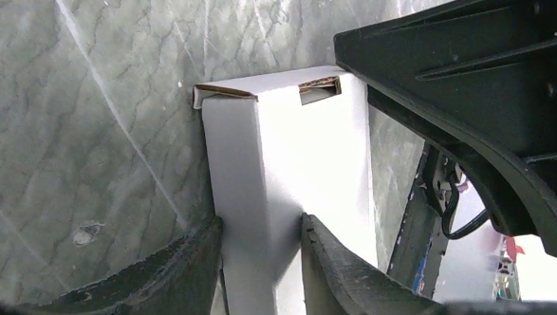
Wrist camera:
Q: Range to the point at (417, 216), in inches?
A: Roughly 13.2 inches from the viewpoint.
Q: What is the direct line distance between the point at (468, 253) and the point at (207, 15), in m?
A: ~0.486 meters
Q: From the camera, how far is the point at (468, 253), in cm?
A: Close to 51.4 centimeters.
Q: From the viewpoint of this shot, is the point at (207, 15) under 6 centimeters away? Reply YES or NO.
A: NO
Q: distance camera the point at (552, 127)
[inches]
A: Around 6.0 inches.
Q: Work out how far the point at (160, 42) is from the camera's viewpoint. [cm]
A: I'd say 12.9 centimeters.
